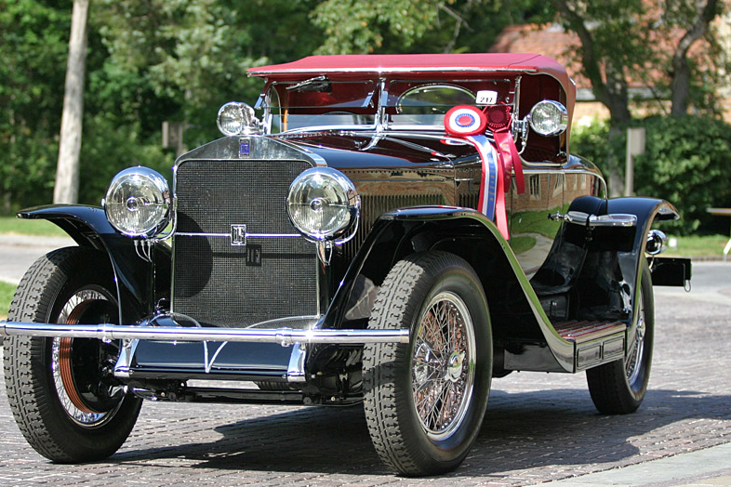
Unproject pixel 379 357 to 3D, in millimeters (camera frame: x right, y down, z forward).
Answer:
(65, 516, 5897)

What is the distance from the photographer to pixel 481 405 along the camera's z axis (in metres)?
6.50

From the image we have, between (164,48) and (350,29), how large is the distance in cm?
862

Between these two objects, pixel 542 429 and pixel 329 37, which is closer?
pixel 542 429

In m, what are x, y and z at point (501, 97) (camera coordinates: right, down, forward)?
(0.83, -0.90, 7.99)

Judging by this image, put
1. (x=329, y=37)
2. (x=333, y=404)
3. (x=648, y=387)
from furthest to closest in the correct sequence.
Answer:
1. (x=329, y=37)
2. (x=648, y=387)
3. (x=333, y=404)

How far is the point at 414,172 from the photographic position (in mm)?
6644

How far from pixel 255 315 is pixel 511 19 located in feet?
113

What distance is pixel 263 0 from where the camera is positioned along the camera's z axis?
3811cm

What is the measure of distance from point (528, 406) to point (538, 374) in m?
1.96

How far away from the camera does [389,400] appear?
19.3ft

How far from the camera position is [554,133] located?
760 cm

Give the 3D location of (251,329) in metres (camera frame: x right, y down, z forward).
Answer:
(-0.52, 0.39, 5.95)

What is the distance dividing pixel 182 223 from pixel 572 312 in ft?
9.57

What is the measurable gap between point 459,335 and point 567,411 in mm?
2397

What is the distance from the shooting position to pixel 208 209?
6.43 m

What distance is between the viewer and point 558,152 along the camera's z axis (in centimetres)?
828

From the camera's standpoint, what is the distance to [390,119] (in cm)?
787

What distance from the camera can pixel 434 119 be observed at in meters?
7.85

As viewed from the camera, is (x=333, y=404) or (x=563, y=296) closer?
(x=333, y=404)

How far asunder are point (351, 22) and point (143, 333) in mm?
24495

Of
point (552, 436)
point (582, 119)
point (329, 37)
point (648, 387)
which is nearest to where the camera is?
point (552, 436)

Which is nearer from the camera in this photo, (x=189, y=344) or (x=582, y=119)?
(x=189, y=344)
